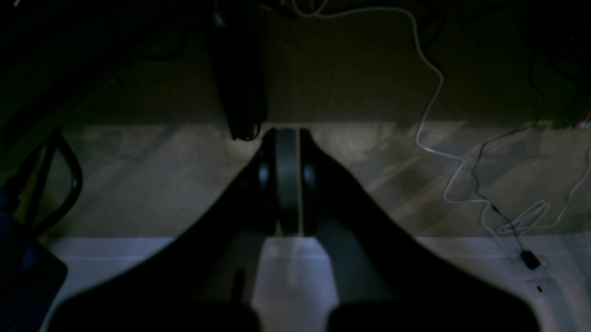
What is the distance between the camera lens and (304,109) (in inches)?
27.65
